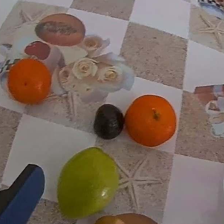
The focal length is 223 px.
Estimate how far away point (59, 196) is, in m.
0.13
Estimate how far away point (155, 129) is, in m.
0.16
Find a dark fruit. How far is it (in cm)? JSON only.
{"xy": [107, 121], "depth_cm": 16.3}
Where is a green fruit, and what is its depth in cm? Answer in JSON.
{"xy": [87, 182], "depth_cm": 13.2}
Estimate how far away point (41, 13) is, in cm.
21.2
